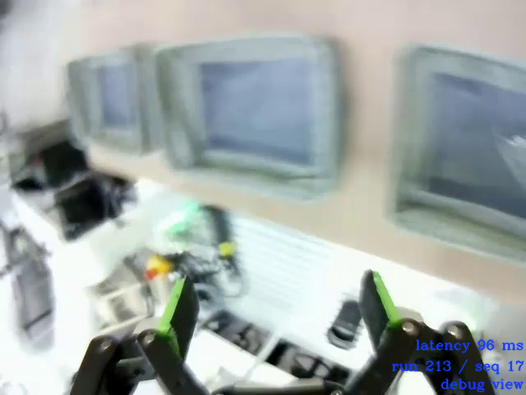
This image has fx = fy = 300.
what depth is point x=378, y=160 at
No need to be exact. 40cm.
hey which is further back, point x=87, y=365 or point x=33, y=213 Point x=33, y=213.
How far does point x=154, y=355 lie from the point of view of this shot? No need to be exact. 9cm.
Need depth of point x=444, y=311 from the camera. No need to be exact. 51cm.
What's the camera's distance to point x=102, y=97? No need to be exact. 66cm.
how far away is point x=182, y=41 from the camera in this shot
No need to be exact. 47cm.
